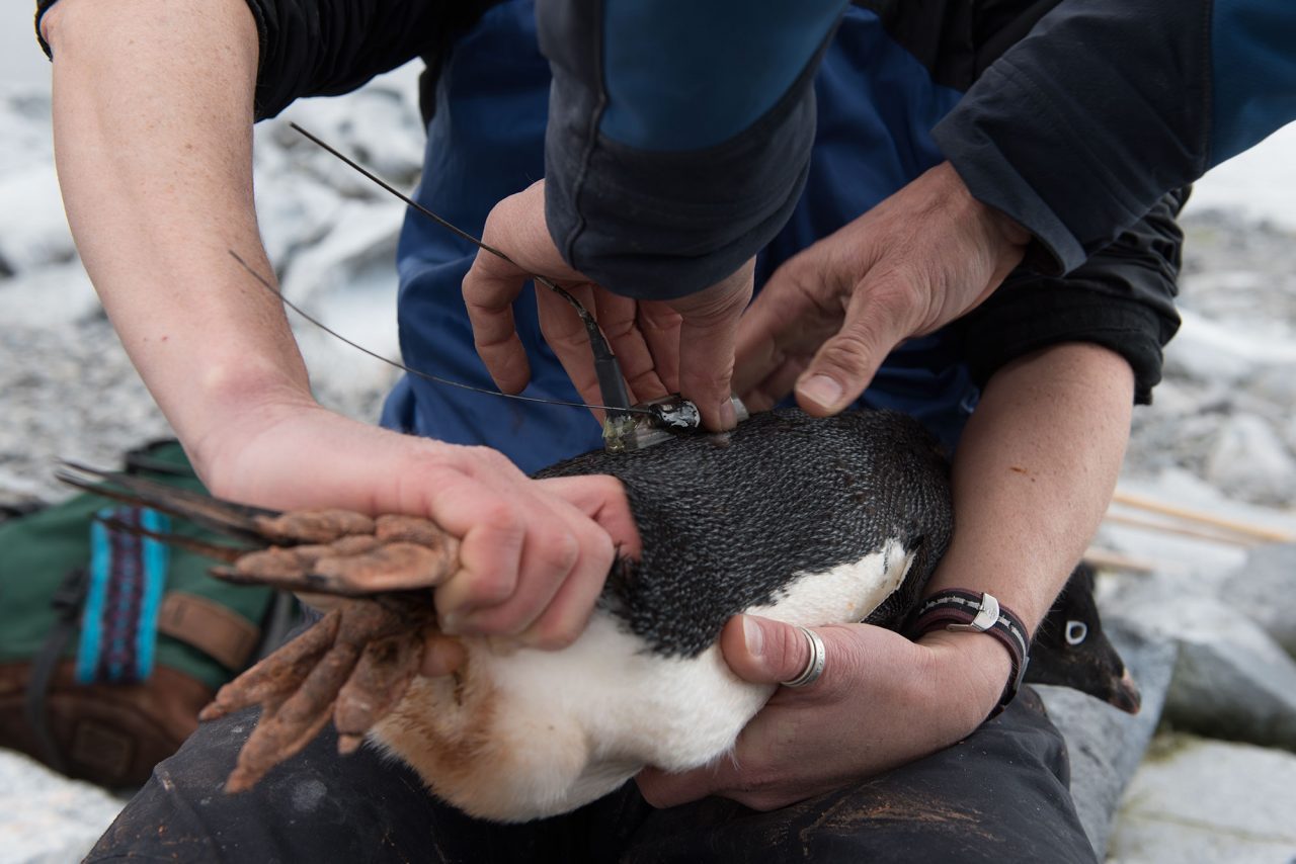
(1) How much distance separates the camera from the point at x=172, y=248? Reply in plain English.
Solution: Somewhere near 24.8 in.
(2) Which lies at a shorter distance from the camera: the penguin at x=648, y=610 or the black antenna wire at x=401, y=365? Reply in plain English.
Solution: The closer one is the penguin.
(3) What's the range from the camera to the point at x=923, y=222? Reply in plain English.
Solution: 29.9 in or so.
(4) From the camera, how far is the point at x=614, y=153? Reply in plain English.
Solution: Looks like 21.6 in.
